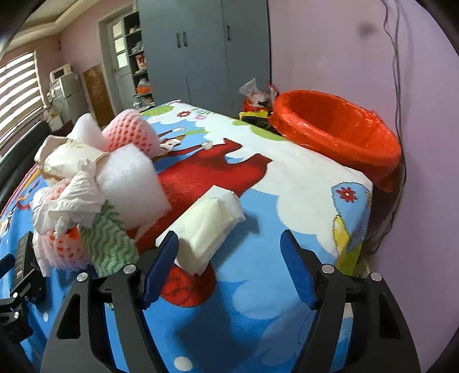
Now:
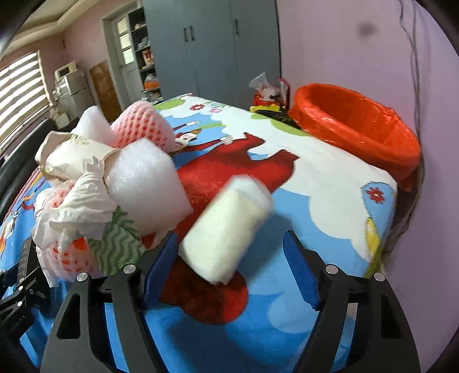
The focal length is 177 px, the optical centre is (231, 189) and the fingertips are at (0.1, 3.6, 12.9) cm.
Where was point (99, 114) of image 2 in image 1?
[92, 120]
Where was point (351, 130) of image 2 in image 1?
[325, 133]
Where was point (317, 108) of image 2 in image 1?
[294, 113]
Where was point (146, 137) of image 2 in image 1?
[132, 143]
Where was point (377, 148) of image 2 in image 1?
[354, 151]
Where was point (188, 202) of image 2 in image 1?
[167, 201]
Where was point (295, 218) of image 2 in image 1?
[263, 215]
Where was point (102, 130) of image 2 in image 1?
[94, 136]
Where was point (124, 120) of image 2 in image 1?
[114, 127]
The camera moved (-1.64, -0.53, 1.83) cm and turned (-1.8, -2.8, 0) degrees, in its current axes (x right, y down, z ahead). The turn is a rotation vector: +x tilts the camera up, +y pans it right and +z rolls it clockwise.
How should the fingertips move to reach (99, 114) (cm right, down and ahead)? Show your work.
In image 1: (92, 120)
Lens distortion: too large to triangulate
Estimated depth ~ 14.4 cm
Right of the camera ~ -14.9 cm
Down from the camera ~ -8.5 cm
From the fingertips = (right, down, depth) - fingertips = (-14.9, -8.5, 14.4) - (0.1, 3.6, 12.9) = (-15.0, -12.1, 1.5) cm
Would closing now pinch that exact spot? no
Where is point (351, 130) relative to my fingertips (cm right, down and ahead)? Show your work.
In image 1: (325, 133)
Lens distortion: too large to triangulate
Estimated depth ~ 17.6 cm
Right of the camera ~ 15.1 cm
Down from the camera ~ -7.4 cm
From the fingertips = (right, down, depth) - fingertips = (15.1, -7.4, 17.6) - (0.1, 3.6, 12.9) = (15.0, -11.0, 4.7) cm
Would closing now pinch that exact spot? no
